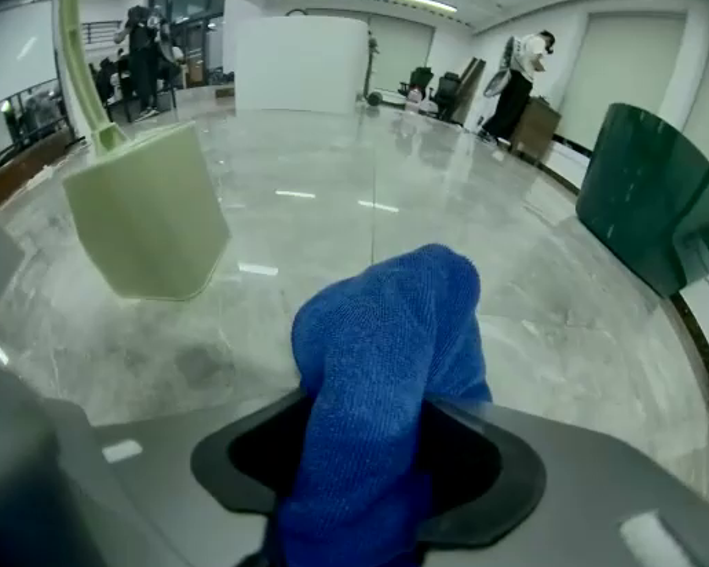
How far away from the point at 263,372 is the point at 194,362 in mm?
48

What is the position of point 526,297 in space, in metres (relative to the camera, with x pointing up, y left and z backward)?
(-0.015, -0.197, -0.195)

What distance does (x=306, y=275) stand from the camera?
0.569ft

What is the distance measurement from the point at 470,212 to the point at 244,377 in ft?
1.248

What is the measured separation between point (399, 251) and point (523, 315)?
148 mm

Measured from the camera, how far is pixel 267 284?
16.2 centimetres

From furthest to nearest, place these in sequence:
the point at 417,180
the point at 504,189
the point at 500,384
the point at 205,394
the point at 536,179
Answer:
the point at 536,179
the point at 504,189
the point at 417,180
the point at 500,384
the point at 205,394

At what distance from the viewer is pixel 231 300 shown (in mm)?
147

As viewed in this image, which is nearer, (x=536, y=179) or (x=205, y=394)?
(x=205, y=394)

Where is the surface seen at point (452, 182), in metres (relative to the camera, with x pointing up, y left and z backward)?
(0.230, -0.217, -0.415)

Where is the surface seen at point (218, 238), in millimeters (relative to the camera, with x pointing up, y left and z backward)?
(43, 129, -177)

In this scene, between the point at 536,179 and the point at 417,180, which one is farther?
the point at 536,179

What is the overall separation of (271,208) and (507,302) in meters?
0.286

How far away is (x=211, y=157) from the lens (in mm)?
359

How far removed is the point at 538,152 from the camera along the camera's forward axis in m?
1.802

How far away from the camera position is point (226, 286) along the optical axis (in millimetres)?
155

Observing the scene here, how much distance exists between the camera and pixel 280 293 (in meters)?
0.158

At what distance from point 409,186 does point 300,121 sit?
0.652 m

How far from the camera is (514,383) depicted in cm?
12.7

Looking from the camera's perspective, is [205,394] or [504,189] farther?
[504,189]

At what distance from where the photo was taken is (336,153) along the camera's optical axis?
1.383 ft

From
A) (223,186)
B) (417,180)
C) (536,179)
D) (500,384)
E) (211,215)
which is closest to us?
(500,384)

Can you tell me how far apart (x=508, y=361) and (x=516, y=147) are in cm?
306.9
